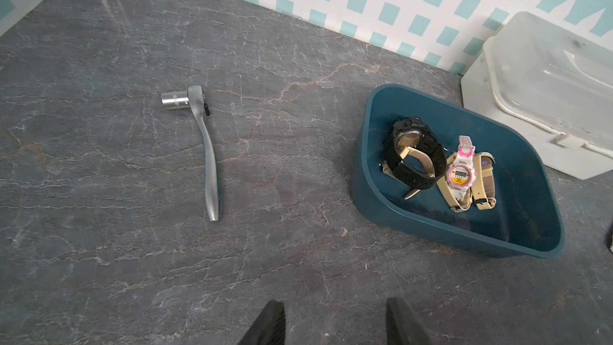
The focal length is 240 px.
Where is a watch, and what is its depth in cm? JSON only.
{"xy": [411, 140], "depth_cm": 31.3}
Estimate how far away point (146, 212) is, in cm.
22.0
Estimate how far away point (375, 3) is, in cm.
41.9
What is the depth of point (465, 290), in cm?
27.6
